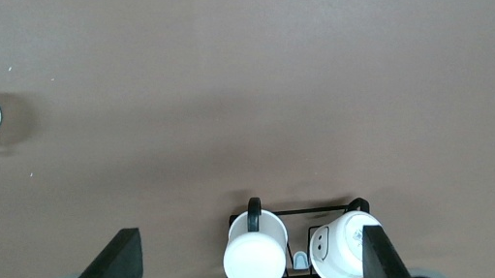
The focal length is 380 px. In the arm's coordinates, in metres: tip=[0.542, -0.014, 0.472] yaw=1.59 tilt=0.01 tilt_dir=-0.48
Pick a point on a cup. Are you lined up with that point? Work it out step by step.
Cup: pixel (254, 257)
Spot straight below the gripper: (269, 97)
Gap right in the picture ~ -0.023 m
Gap up in the picture ~ -0.200 m
Picture right, in the arm's axes = (cos(yaw), sin(yaw)) = (cos(1.59), sin(1.59)) = (-0.019, 1.000)
Picture up, in the arm's axes = (-sin(yaw), cos(yaw)) = (-1.000, -0.019)
Move = gap right * picture right + gap up * picture up = -0.023 * (-0.019, 1.000) + (-0.200) * (-1.000, -0.019) = (0.200, -0.019) m
Goal = tip + move = (0.542, -0.014) + (0.200, -0.019) = (0.742, -0.033) m
Length of the move = sqrt(0.200**2 + (-0.019)**2) = 0.201 m
Lined up (within 0.02 m)? 0.201 >= 0.02, so no
